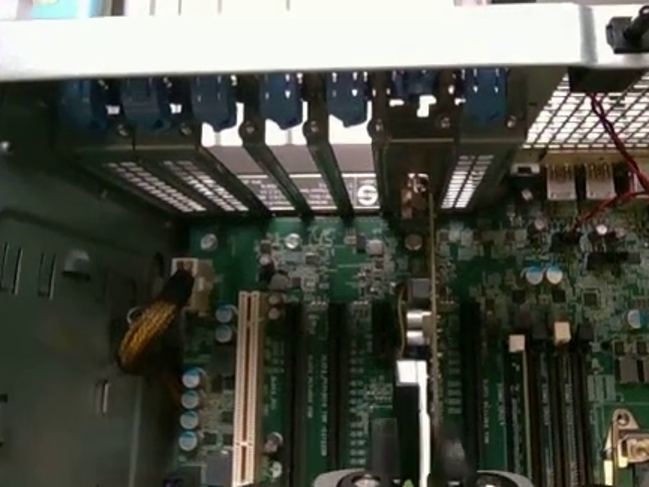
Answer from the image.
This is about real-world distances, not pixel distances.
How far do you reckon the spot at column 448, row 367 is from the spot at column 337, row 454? about 2.5 inches
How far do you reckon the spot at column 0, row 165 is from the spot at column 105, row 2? about 7.1 inches
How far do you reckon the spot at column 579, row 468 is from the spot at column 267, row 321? about 6.1 inches
